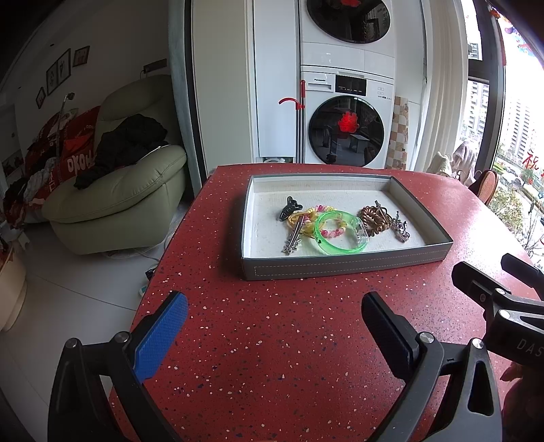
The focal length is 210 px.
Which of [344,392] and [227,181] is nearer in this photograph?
[344,392]

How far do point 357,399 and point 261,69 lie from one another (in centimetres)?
135.4

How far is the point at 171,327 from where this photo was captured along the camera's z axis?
3.19 inches

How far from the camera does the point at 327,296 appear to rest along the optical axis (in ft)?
0.70

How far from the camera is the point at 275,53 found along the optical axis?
2.836ft

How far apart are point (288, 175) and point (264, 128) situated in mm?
975

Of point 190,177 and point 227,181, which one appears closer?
point 227,181

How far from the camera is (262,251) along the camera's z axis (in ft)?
0.87

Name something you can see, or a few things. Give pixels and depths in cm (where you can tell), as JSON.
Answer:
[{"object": "green bangle", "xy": [340, 233]}, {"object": "brown coil", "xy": [372, 217], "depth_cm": 30.0}, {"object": "tray", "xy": [340, 268], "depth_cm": 22.5}, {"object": "black clip", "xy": [289, 207], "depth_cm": 31.2}, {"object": "red desk", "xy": [272, 356], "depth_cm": 16.4}]

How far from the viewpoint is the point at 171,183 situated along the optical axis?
34.01 inches

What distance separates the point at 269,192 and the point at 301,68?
100.3 centimetres

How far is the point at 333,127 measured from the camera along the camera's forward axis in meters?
1.12

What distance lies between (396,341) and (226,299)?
18.5cm

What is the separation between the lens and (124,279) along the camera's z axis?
89.2cm

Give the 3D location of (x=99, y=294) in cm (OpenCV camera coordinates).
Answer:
(-94.7, 33.4, 80.2)

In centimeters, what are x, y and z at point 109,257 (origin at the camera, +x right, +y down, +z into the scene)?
(-102.3, 15.8, 99.8)

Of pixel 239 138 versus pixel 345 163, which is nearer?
pixel 239 138

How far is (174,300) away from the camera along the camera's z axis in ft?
0.29
